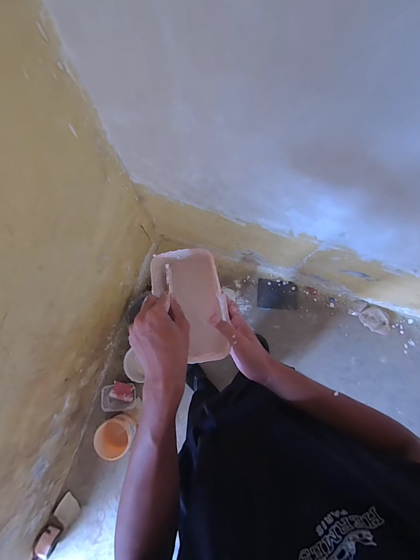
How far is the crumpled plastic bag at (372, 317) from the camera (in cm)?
146.8
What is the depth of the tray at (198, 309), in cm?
46.7
